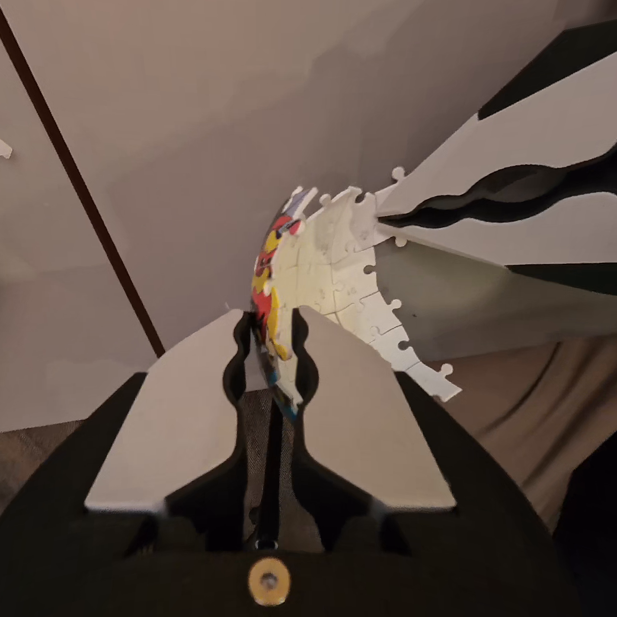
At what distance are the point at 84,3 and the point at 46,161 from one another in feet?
0.254

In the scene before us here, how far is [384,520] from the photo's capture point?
0.060 metres

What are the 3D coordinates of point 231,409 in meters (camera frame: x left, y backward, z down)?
(0.019, -0.078, 0.024)

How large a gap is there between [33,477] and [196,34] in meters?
0.182

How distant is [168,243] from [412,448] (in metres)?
0.176

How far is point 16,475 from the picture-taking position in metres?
1.256

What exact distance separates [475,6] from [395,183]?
69 mm

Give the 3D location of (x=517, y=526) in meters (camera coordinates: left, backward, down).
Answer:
(-0.035, -0.060, 0.038)

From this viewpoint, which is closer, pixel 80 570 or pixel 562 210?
pixel 80 570

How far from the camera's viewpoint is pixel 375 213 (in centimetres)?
19.0

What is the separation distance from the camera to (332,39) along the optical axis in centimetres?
16.4

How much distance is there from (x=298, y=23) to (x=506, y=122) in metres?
0.098

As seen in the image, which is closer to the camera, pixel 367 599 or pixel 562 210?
pixel 367 599

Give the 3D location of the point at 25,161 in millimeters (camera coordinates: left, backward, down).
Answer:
(159, -186, -81)

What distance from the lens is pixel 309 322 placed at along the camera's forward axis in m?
0.115

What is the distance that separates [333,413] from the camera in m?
0.080

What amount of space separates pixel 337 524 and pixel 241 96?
18.0 cm

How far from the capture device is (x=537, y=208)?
143mm

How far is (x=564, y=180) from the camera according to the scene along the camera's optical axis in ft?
0.485

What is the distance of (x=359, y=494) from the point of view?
62 millimetres
